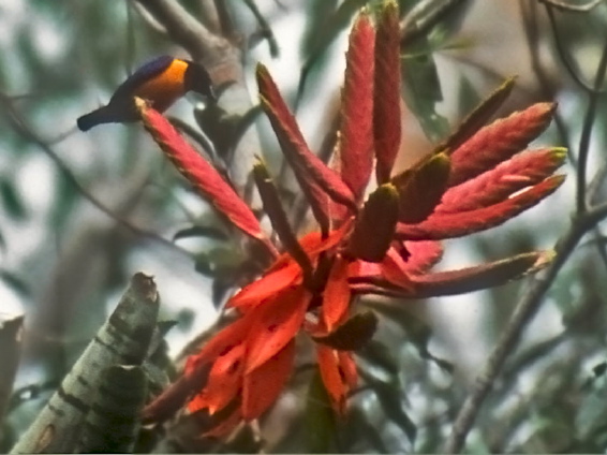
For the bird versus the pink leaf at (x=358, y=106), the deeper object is the bird.
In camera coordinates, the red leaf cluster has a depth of 88.3 centimetres.
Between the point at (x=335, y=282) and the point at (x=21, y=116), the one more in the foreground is the point at (x=335, y=282).
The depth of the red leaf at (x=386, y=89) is 88.1 centimetres.
